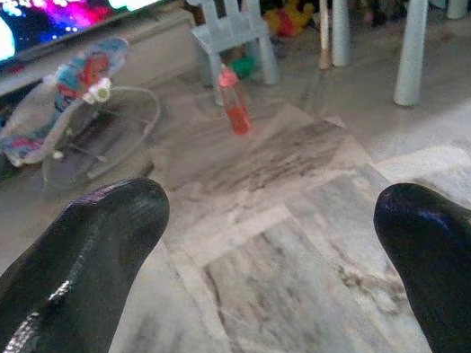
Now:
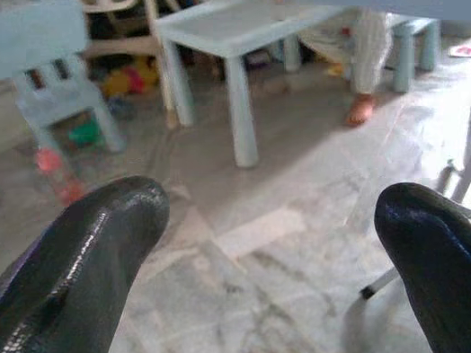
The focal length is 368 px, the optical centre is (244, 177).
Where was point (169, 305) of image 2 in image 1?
[331, 212]
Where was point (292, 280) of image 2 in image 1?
hidden
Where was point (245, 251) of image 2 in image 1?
[406, 178]
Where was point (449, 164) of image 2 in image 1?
out of view
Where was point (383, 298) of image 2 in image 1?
out of view
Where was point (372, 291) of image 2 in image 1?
out of view
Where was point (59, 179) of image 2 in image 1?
[233, 96]
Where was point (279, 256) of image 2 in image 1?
[443, 185]
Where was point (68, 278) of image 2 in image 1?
on the gripper
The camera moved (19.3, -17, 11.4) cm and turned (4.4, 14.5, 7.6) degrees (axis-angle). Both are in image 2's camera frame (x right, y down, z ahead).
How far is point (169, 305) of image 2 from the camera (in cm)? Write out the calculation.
Match in image 1: (331, 212)
Lens distortion: small
Without the rotation = (331, 212) rotated by (-4.4, -14.5, -7.6) degrees = (242, 234)
Shift in x = 242 - 169 = 73 px
Pixels from centre = 242 - 244 = -2 px
Depth = (focal length * move right - pixels from centre * move ahead) / shift = (368 * 19.3 - (-2) * 11.4) / 73 = (7102.4 - (-22.8)) / 73 = 7125.2 / 73 = 97.6 cm
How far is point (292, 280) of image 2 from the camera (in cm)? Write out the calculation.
Match in image 1: hidden, so can't triangulate
Depth by eye: about 96.1 cm
